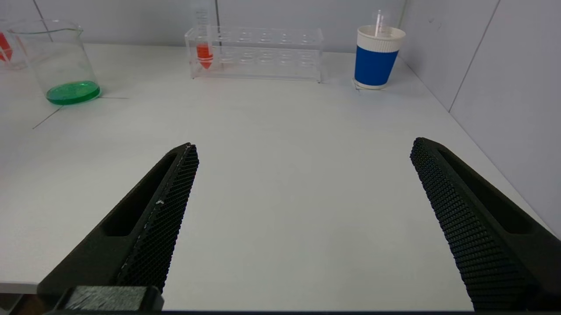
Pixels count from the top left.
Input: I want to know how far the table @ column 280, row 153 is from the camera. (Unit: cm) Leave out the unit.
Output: 35.0
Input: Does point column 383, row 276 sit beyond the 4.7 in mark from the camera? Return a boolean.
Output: True
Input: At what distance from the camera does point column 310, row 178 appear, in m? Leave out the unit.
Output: 0.316
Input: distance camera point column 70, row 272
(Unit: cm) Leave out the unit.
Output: 6.6
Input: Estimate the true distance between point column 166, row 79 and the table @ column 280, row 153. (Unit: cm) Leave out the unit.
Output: 29.4
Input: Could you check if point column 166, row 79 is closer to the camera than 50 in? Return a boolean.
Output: True
